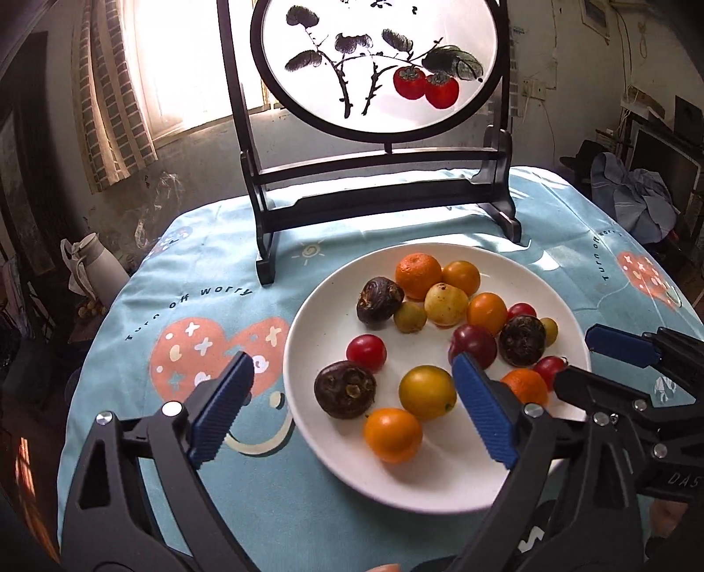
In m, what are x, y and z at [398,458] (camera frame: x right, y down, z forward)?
(0.029, 0.111, 0.140)

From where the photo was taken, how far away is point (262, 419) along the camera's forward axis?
0.18 meters

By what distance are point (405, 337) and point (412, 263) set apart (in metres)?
0.07

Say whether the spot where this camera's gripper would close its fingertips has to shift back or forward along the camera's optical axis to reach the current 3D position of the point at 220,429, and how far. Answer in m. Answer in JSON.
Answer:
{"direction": "back", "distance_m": 0.057}

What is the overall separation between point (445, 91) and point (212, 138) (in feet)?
2.77

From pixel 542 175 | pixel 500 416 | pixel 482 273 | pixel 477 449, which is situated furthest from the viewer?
pixel 542 175

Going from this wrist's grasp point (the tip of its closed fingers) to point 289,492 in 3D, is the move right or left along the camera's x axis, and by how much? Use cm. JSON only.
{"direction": "left", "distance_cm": 4.3}

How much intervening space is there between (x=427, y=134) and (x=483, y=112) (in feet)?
1.96

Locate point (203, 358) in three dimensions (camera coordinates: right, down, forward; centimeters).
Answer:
(-14.0, 7.6, 22.1)

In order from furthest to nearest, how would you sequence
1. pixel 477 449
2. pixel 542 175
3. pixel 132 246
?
pixel 132 246 → pixel 542 175 → pixel 477 449

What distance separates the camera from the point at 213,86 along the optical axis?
66.4 centimetres

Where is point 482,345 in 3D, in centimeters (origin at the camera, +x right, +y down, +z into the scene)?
(9.7, 4.9, 17.9)

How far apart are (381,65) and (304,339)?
0.30 m

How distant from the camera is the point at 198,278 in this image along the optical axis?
1.056ft

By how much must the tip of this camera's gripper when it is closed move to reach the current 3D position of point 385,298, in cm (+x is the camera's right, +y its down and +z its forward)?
(2.8, -1.9, 9.3)

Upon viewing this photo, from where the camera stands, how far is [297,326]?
0.22 m

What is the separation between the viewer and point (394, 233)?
35.6cm

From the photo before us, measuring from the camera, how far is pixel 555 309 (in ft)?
0.67

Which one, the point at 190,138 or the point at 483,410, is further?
the point at 190,138

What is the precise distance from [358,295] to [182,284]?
24.0 centimetres

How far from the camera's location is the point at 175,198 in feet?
2.52

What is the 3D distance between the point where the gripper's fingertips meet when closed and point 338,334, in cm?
10.8

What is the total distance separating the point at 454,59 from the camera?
0.22m

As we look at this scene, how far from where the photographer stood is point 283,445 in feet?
0.55

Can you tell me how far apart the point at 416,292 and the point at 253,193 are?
21.6 cm

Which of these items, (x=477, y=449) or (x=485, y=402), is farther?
(x=477, y=449)

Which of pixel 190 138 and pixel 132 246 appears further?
pixel 132 246
